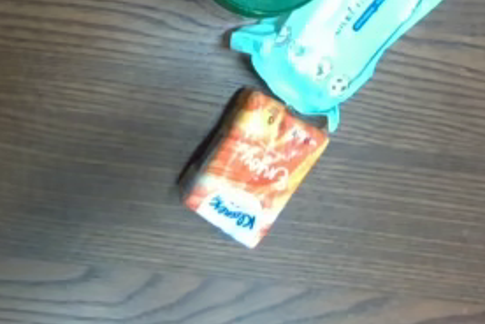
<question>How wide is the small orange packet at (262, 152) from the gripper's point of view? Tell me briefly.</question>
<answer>5.2 cm, roughly.</answer>
